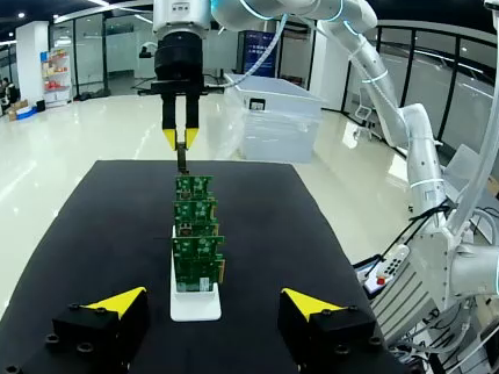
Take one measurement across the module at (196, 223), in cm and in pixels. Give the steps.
Real size ≈ 18.9 cm
Edges: (194, 177), (200, 291)
Size in pixels = √((200 - 194)² + (291 - 177)²) = 114 px
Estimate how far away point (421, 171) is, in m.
0.548
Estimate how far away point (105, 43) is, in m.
4.339
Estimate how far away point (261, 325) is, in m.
0.351
